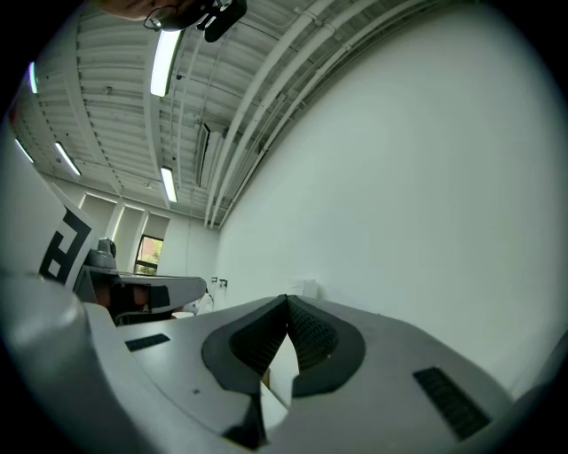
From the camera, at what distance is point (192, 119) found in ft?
4.566

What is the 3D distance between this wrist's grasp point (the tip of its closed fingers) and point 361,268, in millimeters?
423

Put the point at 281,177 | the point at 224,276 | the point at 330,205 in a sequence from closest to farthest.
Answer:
the point at 330,205, the point at 281,177, the point at 224,276

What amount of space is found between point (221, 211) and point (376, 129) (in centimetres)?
365.0

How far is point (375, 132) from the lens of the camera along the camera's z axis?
1.544ft

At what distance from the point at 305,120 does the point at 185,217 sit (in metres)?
4.479

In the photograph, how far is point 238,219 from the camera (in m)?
2.206

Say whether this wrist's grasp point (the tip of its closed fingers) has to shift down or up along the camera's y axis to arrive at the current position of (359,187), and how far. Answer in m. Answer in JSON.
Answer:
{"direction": "up", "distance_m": 0.216}

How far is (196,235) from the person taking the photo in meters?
3.827

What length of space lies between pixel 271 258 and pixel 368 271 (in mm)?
698

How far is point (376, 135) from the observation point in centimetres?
46.5

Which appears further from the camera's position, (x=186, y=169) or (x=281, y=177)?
(x=186, y=169)

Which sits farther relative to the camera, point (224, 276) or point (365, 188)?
point (224, 276)

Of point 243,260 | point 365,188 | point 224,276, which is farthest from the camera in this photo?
point 224,276

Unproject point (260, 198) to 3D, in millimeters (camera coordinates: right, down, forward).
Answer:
(-290, -329, 1488)

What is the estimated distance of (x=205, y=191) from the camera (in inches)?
119.88

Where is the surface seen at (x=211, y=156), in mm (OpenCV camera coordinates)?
(-1139, -1084, 1766)

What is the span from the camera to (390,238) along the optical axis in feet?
1.198

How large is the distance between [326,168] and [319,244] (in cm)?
42.7

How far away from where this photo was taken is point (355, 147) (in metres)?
0.558

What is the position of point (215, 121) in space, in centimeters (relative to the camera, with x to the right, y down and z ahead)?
(-101.0, -151.6, 148.9)

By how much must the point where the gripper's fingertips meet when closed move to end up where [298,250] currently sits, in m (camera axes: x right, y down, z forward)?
(0.076, 0.077, 0.627)

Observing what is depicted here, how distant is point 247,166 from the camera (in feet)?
6.329

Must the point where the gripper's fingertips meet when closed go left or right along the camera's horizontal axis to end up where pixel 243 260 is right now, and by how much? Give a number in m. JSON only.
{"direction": "left", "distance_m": 0.487}

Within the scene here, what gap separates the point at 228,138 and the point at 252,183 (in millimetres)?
745

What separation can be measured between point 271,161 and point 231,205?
1574 mm

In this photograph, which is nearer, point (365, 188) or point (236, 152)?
point (365, 188)
